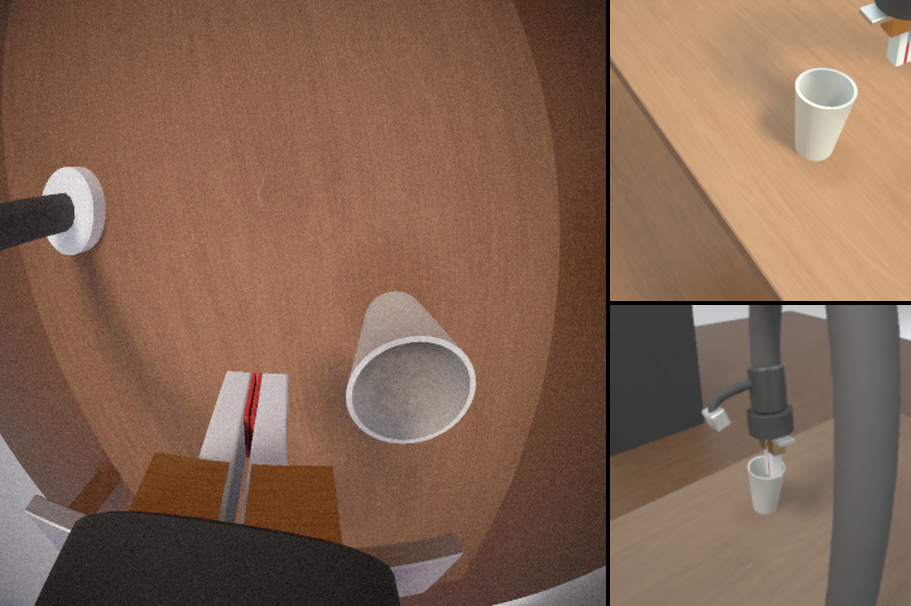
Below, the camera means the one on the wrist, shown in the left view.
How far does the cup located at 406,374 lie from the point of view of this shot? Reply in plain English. The camera's distance to the cup located at 406,374 comes out to 211 millimeters.
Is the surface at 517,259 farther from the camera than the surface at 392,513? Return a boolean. False
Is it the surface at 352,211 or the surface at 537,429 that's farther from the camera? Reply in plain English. Of the two, the surface at 352,211 and the surface at 537,429, the farther is the surface at 537,429.
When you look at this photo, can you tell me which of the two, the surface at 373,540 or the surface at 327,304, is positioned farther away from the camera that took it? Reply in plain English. Between the surface at 373,540 and the surface at 327,304, the more distant from the lens is the surface at 373,540.
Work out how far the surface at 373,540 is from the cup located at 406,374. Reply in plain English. The cup located at 406,374 lies at a distance from the surface at 373,540 of about 329 millimeters.
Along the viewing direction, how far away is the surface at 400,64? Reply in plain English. Relative to the camera, the surface at 400,64 sits at a depth of 174 millimeters.
